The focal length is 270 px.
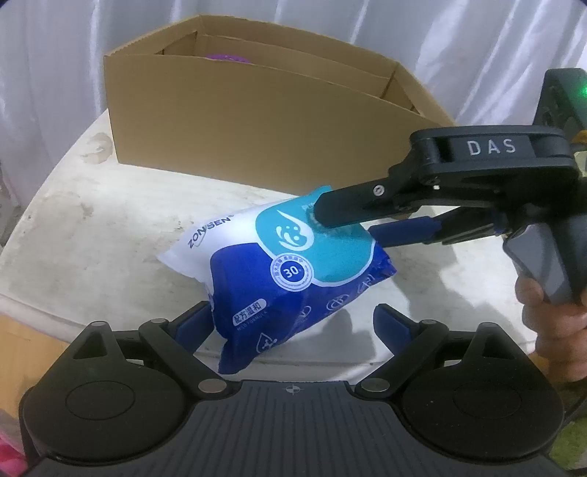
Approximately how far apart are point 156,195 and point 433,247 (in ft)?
0.86

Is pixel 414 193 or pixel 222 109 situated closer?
pixel 414 193

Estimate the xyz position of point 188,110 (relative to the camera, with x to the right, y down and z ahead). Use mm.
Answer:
(-77, -98, 175)

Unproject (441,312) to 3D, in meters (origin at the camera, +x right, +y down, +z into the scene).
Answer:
(0.127, 0.059, 0.205)

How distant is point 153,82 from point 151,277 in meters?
0.14

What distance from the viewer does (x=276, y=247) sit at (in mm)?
123

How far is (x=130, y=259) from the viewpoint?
16.7 cm

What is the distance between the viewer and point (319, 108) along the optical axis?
0.556ft

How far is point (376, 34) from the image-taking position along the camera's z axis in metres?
0.41

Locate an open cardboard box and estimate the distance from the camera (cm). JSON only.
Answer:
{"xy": [257, 121], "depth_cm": 18.2}

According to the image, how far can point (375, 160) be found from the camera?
198mm

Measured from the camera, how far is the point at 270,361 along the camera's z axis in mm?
153

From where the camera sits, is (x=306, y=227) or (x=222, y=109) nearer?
(x=306, y=227)

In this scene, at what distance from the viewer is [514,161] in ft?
0.21

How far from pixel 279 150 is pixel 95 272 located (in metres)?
0.16

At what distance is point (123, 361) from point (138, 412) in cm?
2.3

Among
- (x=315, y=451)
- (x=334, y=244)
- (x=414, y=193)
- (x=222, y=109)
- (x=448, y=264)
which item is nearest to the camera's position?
(x=315, y=451)

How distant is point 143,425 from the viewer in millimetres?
42
